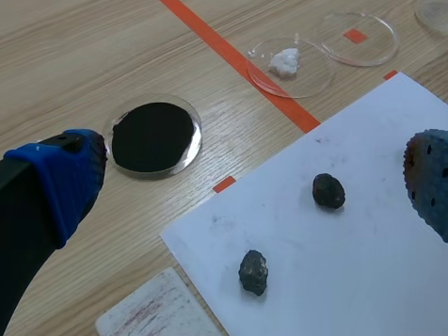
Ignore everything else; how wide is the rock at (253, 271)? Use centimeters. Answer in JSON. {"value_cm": 2.0}
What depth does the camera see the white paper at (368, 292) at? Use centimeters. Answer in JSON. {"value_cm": 26.1}
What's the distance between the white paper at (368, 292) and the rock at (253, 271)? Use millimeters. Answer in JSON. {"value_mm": 85}
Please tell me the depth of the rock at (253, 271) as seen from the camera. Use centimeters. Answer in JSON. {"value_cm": 25.1}
